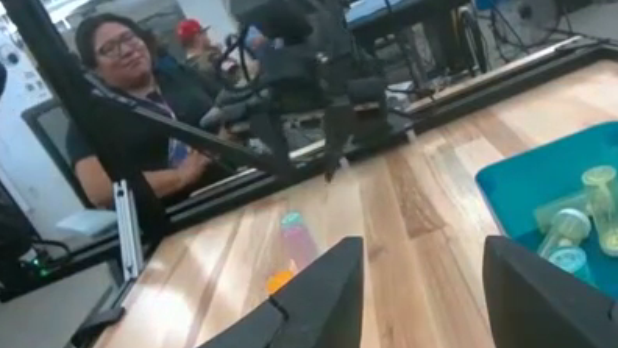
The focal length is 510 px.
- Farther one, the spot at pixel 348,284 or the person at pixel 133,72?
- The person at pixel 133,72
